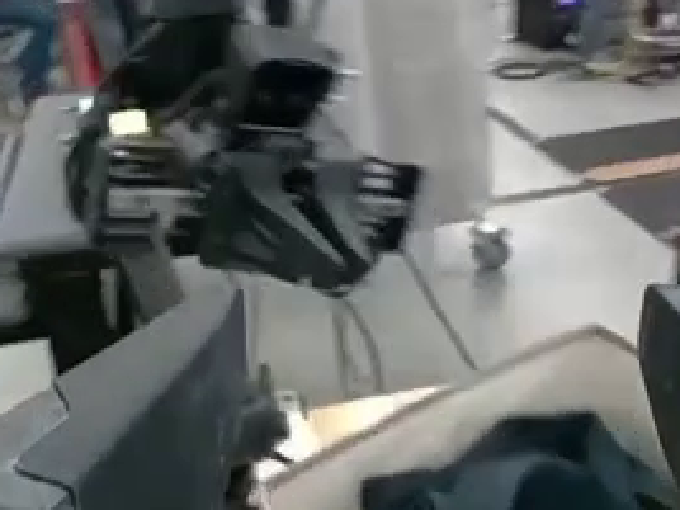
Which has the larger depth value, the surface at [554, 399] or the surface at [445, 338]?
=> surface at [445, 338]
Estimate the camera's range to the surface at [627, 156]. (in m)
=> 3.41
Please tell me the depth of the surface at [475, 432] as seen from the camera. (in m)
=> 0.58
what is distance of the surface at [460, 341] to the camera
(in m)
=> 2.34
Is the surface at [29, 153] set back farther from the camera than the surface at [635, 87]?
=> No.
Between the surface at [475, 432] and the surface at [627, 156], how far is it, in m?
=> 3.09
